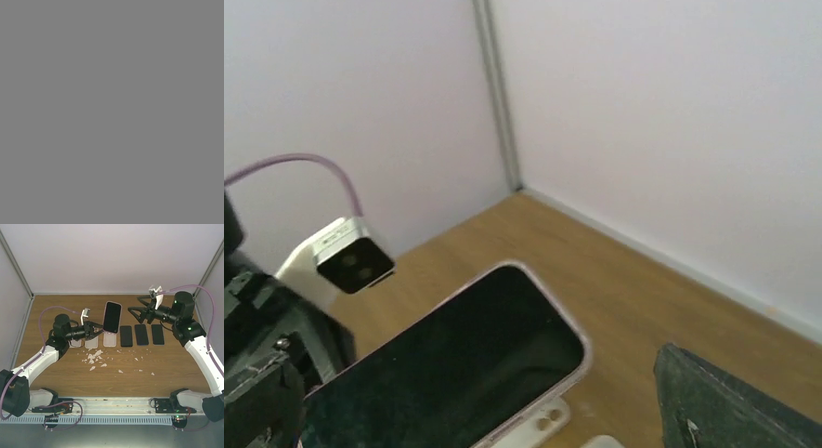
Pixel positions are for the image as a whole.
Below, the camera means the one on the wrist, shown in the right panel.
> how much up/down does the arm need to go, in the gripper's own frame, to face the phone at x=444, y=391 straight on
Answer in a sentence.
From the hand camera's perspective, the phone at x=444, y=391 is offset from the gripper centerline by 0.087m down.
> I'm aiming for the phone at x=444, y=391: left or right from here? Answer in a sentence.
Measured against the claw, the phone at x=444, y=391 lies left.
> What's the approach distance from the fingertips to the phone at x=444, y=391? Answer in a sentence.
The axial distance from the jaws to the phone at x=444, y=391 is 0.075m.
